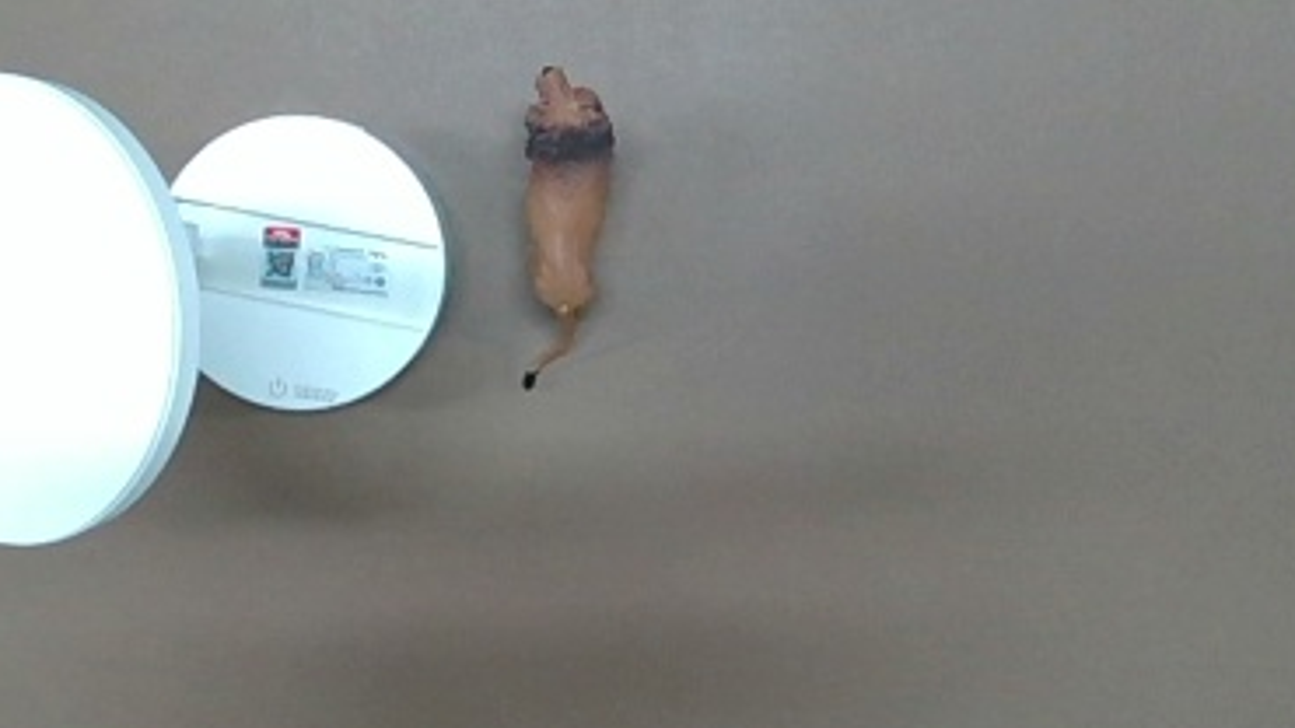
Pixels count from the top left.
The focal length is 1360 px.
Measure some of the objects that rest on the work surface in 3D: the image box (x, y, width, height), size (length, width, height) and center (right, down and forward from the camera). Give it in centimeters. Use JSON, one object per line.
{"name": "brown animal figurine", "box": [522, 66, 94, 322], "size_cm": [11.5, 3.0, 7.1], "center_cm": [-3.1, -5.2, 52.7]}

